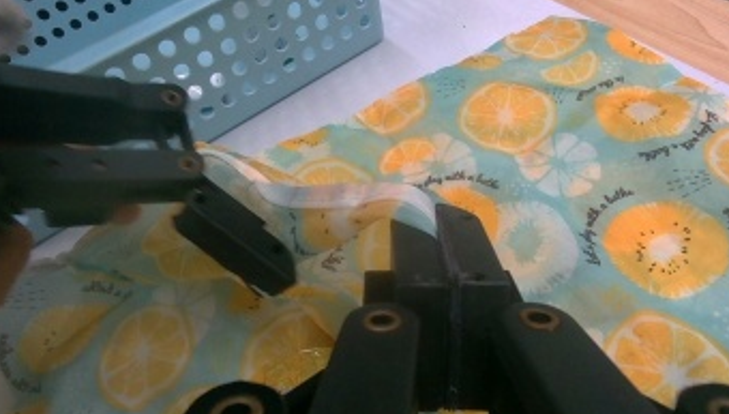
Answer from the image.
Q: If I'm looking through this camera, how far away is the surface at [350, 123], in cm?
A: 28.4 centimetres
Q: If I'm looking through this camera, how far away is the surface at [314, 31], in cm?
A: 29.4 centimetres
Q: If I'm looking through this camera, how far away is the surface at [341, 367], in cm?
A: 6.1 centimetres
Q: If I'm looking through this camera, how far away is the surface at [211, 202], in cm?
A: 13.6 centimetres
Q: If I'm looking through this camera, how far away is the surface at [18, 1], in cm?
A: 37.0 centimetres
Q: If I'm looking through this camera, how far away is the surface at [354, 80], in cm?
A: 31.5 centimetres
